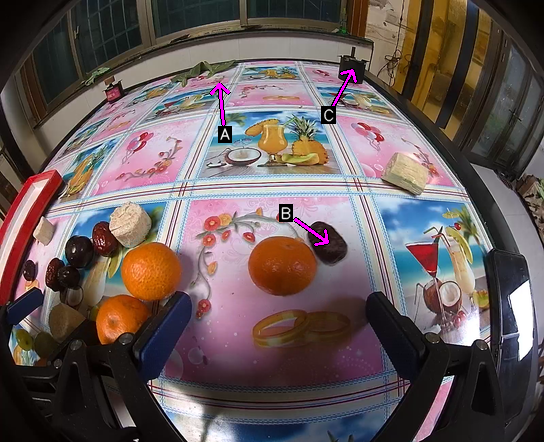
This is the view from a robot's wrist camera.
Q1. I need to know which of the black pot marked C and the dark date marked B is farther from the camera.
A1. the black pot

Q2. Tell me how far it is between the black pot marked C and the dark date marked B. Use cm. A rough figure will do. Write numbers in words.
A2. forty-three centimetres

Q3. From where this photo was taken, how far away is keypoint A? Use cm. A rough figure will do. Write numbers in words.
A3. thirty-two centimetres

